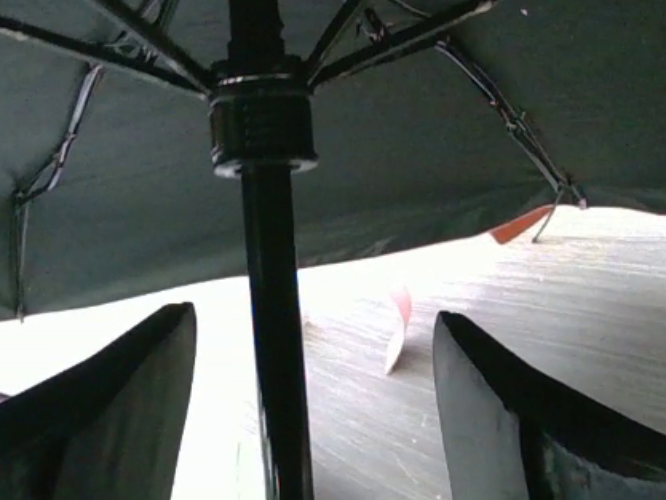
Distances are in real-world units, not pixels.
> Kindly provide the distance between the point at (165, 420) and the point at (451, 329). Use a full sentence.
From the point at (165, 420) to the point at (451, 329) it is 5.6 centimetres.
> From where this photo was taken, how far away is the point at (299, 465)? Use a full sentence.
The point at (299, 465) has a depth from the camera of 12.7 centimetres.
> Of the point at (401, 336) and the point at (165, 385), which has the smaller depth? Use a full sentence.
From the camera's viewpoint, the closer of the point at (401, 336) and the point at (165, 385) is the point at (165, 385).
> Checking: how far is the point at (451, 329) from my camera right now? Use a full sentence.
In camera coordinates, the point at (451, 329) has a depth of 13.2 centimetres.
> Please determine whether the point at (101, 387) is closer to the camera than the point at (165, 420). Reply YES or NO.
YES
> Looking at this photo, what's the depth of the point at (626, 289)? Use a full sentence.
In this image, the depth of the point at (626, 289) is roughly 49.0 centimetres.
